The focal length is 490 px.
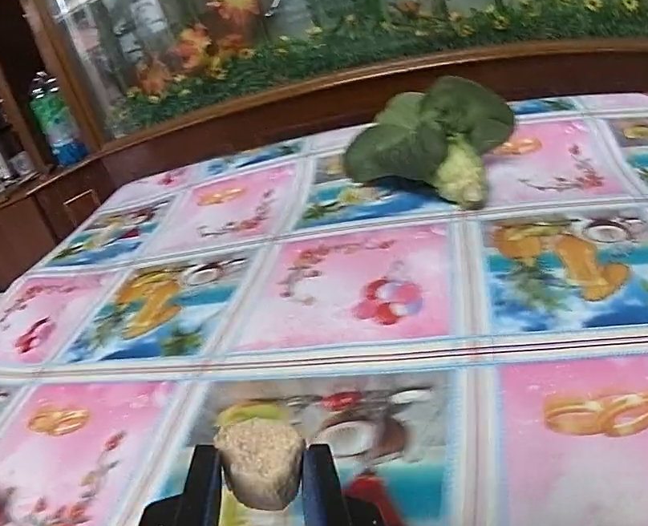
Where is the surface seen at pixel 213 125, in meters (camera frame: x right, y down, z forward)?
(-0.284, -0.375, 1.269)

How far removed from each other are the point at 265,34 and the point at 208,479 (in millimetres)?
1305

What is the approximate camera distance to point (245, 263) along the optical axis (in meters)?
0.36

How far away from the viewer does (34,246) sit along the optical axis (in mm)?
1402

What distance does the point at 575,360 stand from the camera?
0.20 m

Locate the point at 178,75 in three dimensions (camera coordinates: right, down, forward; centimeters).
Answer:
(-38.8, -53.8, 128.0)

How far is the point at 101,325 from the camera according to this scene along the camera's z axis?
343 millimetres

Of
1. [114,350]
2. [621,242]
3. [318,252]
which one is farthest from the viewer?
[318,252]

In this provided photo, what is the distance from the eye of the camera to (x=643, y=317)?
21.0 centimetres

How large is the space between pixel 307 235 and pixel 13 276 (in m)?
1.54

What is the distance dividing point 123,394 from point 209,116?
1110 millimetres

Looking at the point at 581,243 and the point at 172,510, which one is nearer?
the point at 172,510

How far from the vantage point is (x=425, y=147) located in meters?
0.35

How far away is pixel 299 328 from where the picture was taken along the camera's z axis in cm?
27.4

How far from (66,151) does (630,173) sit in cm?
145.7

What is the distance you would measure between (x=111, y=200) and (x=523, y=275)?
535 mm

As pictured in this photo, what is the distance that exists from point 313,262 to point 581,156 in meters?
0.25

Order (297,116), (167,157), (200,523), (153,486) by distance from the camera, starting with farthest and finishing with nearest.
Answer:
1. (167,157)
2. (297,116)
3. (153,486)
4. (200,523)

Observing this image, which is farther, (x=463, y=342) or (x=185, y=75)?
(x=185, y=75)

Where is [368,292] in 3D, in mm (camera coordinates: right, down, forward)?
(26, 17, 289)

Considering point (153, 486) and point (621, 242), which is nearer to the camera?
point (153, 486)

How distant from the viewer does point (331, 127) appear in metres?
1.23

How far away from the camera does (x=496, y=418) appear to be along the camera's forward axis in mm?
186
